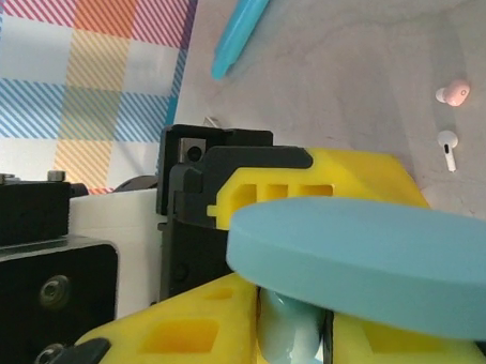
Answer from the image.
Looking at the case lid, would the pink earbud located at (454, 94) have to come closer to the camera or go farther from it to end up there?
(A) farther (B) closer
(B) closer
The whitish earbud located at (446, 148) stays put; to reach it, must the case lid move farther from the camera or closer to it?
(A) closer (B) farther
(B) farther
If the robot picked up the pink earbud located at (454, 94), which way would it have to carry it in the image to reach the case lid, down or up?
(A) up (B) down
(B) down
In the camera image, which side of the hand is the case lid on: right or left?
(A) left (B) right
(B) right
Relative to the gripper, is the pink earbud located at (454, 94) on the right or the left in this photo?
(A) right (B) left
(A) right
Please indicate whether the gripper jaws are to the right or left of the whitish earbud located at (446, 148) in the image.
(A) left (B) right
(A) left
